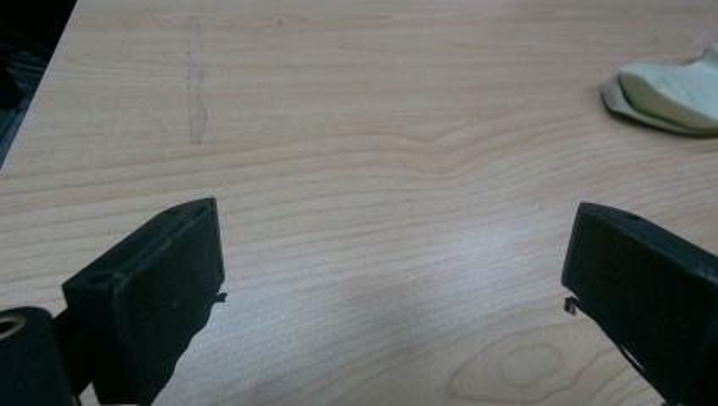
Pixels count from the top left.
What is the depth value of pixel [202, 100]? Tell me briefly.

The depth is 21.2 cm.

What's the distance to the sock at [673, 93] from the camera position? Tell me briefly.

Roughly 23.2 cm from the viewpoint.

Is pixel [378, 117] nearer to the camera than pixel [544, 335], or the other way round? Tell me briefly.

Pixel [544, 335] is closer to the camera.

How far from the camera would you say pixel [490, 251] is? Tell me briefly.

I'd estimate 15.9 cm.

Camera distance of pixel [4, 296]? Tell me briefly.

It's roughly 12.7 cm from the lens.

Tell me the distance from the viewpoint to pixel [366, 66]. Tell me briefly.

About 25.6 cm.

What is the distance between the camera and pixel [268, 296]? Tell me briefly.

Approximately 13.6 cm.

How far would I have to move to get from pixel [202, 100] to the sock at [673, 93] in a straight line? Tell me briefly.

It's about 29.2 cm.

